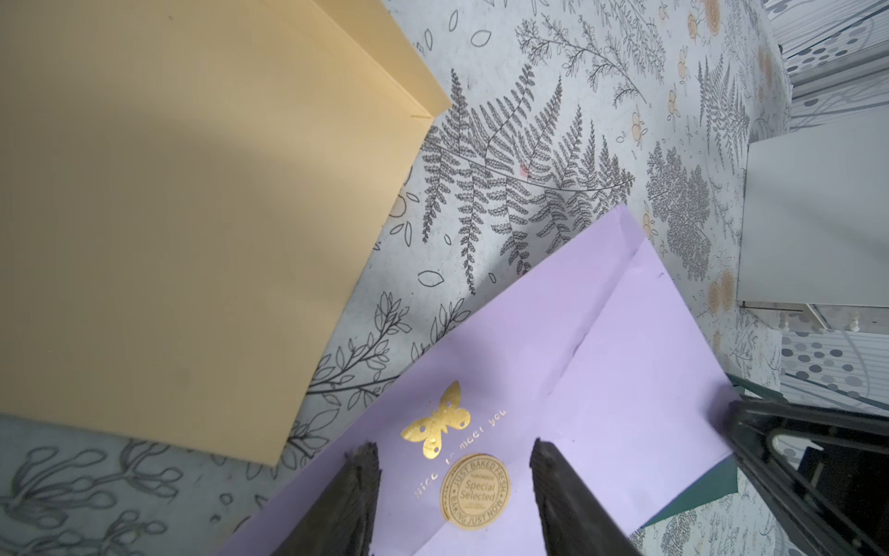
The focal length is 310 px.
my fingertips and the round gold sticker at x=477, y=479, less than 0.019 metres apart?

no

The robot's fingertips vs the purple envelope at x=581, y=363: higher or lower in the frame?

lower

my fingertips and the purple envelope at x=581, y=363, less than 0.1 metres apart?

yes

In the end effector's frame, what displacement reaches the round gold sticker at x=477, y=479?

right 0.010 metres, down 0.027 metres, forward 0.011 metres

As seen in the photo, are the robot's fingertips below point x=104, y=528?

no

